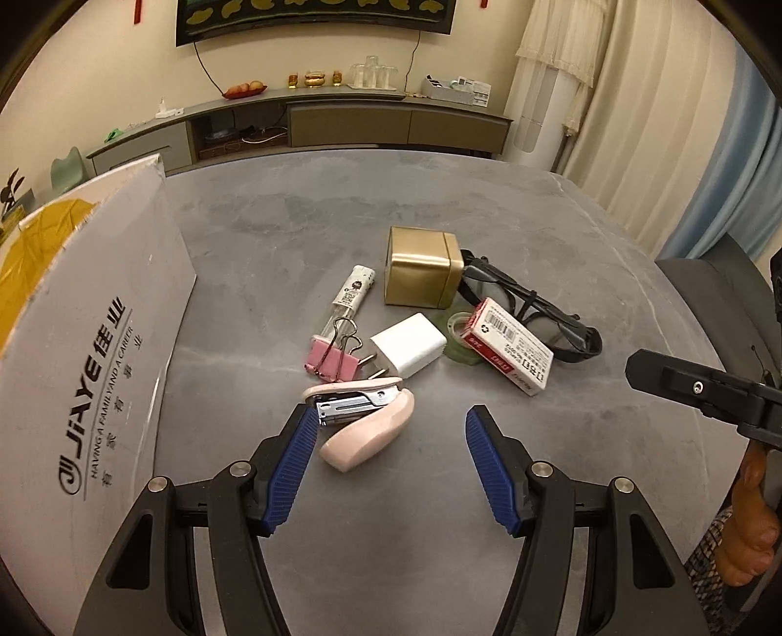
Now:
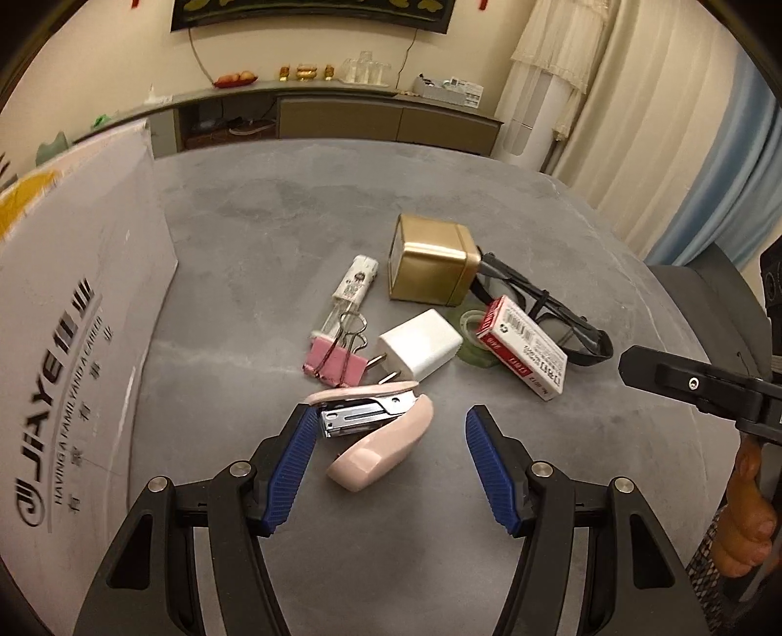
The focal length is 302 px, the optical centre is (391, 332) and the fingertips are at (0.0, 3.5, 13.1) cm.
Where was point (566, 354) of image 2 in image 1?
[552, 352]
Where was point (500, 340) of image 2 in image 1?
[481, 339]
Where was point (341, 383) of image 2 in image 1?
[337, 379]
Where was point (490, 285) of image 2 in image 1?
[483, 288]
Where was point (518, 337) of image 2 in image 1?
[500, 336]
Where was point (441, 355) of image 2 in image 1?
[426, 354]
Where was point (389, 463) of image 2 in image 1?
[375, 447]
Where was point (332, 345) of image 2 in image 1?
[328, 347]
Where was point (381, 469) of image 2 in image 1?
[368, 452]
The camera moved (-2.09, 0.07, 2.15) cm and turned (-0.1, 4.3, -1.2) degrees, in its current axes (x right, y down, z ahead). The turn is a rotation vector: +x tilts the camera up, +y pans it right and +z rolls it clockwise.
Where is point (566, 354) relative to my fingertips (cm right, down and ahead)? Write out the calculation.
In image 1: (552, 352)
Lens distortion: too large to triangulate
Depth ≈ 19.6 cm
Right of the camera ≈ 13.0 cm
Down from the camera ≈ 1.7 cm
From the fingertips = (right, down, depth) - fingertips = (13.0, 1.7, 19.6) - (0.0, 3.5, 13.1) = (13.0, -1.8, 6.5) cm
Is that point where the fingertips would close? no
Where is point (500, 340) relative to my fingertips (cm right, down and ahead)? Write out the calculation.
In image 1: (481, 339)
Lens distortion: small
With the camera's turn undone = (481, 339) rotated by (0.1, -4.3, 1.2) degrees = (457, 340)
Parallax in x = 457 - 500 = -43 px
Pixels from centre = 457 - 391 = 66 px
Depth = (focal length × move right - pixels from centre × move ahead) / parallax = (302 × (-2.09) - 66 × 2.15) / (-43) = (-631.18 - 141.9) / (-43) = -773.08 / (-43) = 18.0 cm
Right of the camera ≈ 6.9 cm
Down from the camera ≈ 0.5 cm
From the fingertips = (right, down, depth) - fingertips = (6.9, 0.5, 18.0) - (0.0, 3.5, 13.1) = (6.9, -3.0, 4.9) cm
Is that point where the fingertips would close? no
